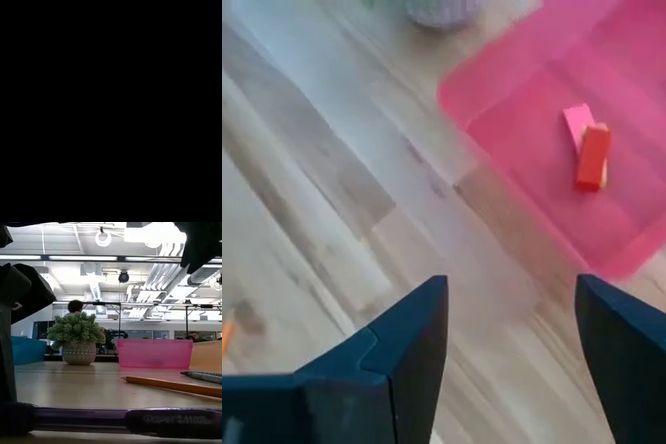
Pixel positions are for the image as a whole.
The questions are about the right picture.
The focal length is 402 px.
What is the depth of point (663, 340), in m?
0.07
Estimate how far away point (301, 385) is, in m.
0.04
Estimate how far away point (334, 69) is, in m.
0.37
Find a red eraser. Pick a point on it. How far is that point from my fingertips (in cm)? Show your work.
Where the fingertips would meet: at (517, 292), depth ~ 10.9 cm
Red eraser: at (593, 153), depth ~ 31.2 cm
Ahead = object depth - fingertip depth = 31.2 - 10.9 = 20.3 cm
Right of the fingertips ~ 7.9 cm
Down from the fingertips ~ -7.3 cm
Straight-line distance = sqrt(ahead**2 + right**2 + down**2) = sqrt(20.3**2 + 7.9**2 + (-7.3)**2) = 23.0 cm
